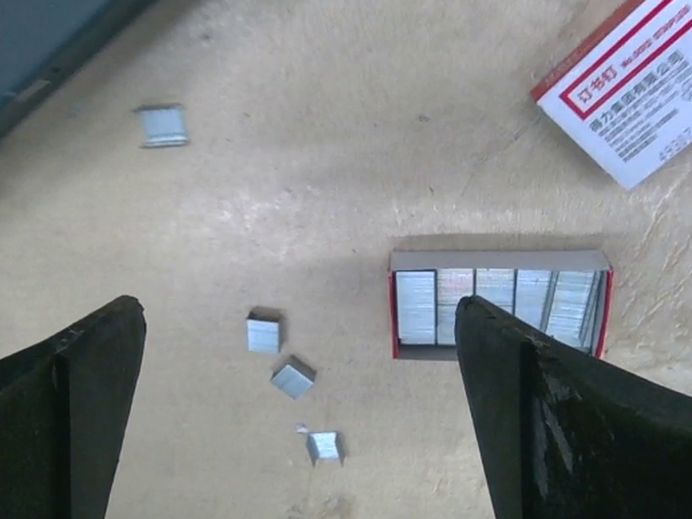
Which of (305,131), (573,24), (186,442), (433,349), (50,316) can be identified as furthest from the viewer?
(186,442)

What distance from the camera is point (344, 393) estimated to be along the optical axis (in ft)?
0.77

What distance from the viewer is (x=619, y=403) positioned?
0.272 ft

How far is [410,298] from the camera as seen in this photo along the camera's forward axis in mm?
194

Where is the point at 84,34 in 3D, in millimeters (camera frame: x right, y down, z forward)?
(-64, -55, 137)

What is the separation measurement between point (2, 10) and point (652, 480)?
16.0 centimetres

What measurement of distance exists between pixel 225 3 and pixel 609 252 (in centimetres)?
14.3

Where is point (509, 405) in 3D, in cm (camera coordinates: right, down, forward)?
(3.2, 2.9, 11.6)

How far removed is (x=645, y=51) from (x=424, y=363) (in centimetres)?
12.5

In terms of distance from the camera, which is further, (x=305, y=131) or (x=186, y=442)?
(x=186, y=442)

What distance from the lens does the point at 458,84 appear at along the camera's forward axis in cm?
17.3

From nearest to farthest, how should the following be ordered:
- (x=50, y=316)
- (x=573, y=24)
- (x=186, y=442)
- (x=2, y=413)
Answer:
(x=2, y=413) → (x=573, y=24) → (x=50, y=316) → (x=186, y=442)

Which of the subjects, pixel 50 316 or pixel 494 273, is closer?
pixel 494 273

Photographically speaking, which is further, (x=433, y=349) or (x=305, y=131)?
(x=433, y=349)

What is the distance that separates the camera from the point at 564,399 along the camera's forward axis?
0.302 feet

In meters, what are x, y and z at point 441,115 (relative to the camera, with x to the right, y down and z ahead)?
(0.028, -0.044, 0.178)

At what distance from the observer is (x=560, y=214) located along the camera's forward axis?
187mm

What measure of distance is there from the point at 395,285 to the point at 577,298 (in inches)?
2.28

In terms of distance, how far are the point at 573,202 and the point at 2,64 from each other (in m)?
0.17

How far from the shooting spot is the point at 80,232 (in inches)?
8.43

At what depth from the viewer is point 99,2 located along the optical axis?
0.427ft

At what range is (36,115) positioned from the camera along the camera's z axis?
0.19 meters

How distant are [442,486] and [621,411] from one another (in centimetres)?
18.7
